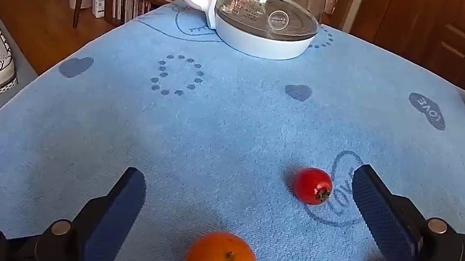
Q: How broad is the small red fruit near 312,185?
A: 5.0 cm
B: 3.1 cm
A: B
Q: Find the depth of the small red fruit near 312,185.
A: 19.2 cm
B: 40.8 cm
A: A
